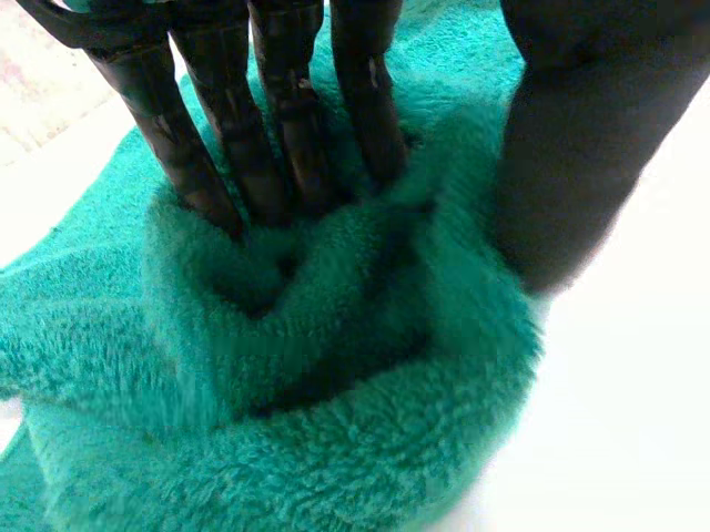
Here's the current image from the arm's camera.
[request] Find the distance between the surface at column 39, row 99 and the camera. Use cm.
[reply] Looks like 55.2 centimetres.
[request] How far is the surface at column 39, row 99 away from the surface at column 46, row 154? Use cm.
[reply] Best guess: 9.0 centimetres.
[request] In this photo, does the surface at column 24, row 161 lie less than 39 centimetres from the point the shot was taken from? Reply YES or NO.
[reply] NO
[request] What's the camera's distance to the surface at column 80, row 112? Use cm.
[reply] Roughly 58.8 centimetres.
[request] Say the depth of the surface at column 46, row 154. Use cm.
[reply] Somewhere near 52.2 centimetres.
